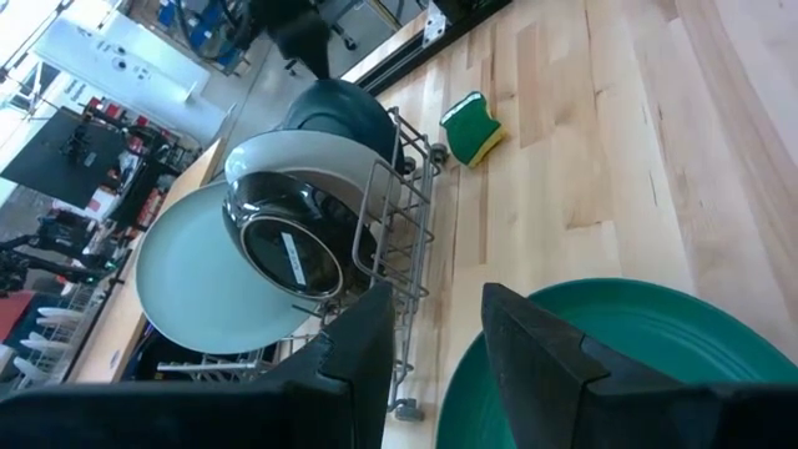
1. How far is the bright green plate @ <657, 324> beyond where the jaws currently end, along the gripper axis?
5.9 inches ahead.
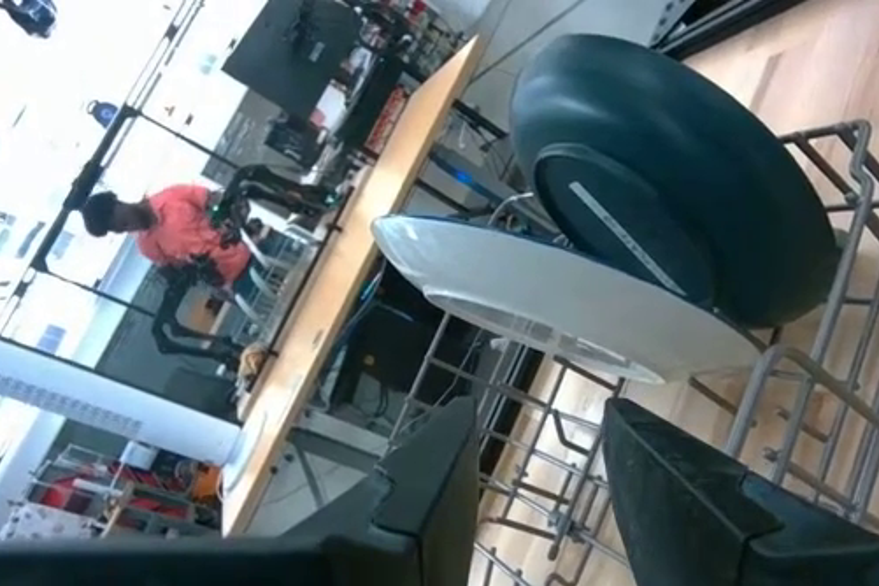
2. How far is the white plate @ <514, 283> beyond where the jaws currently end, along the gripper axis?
4.7 inches ahead.
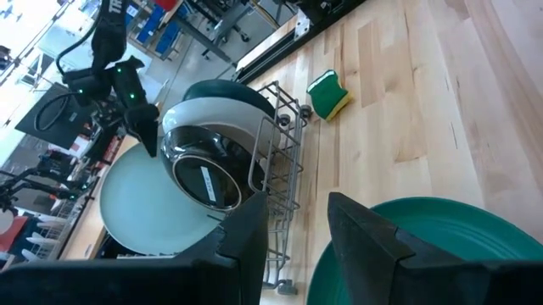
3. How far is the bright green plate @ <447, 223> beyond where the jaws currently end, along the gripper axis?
5.9 inches ahead.
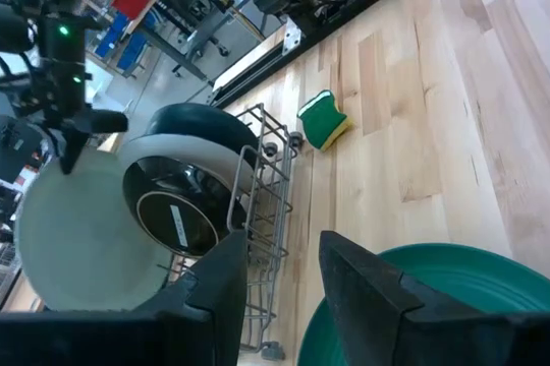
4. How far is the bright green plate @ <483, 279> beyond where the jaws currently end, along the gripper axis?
5.4 inches ahead.
